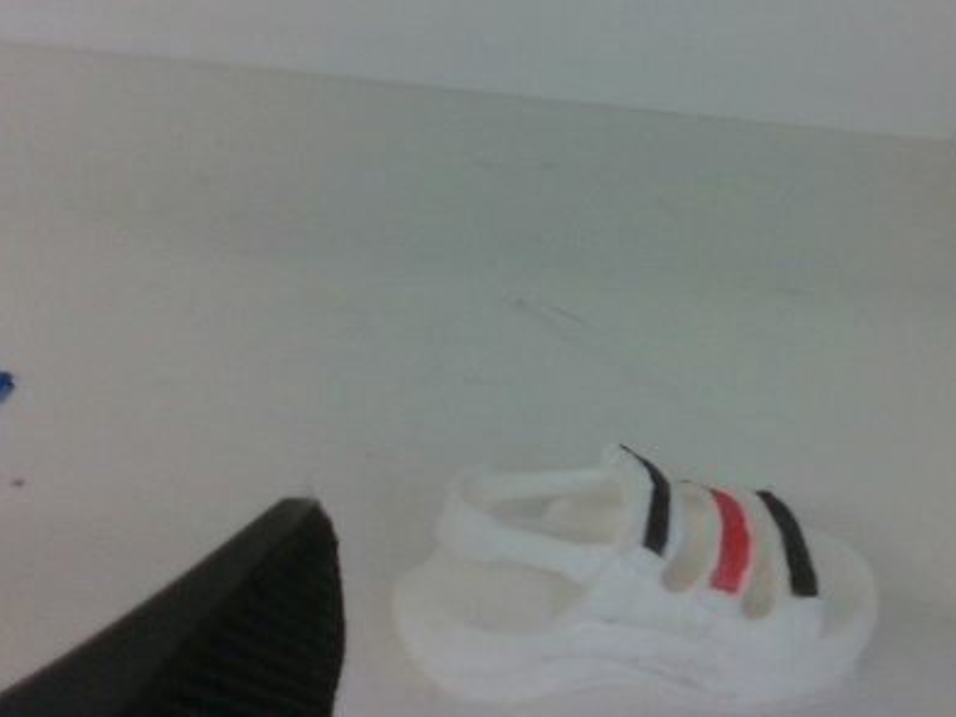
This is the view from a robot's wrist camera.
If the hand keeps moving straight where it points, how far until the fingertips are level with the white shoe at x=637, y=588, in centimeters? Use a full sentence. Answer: Counting only the direction the gripper points, the white shoe at x=637, y=588 is ahead of the jaw tips by 16.0 cm.
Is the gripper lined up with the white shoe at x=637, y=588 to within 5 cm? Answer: Nope.
